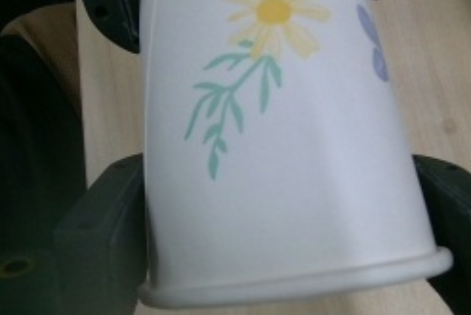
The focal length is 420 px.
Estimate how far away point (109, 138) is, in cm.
17.5
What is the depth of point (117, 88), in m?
0.182
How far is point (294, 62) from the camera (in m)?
0.061
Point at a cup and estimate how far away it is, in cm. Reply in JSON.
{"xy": [273, 119], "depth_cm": 5.9}
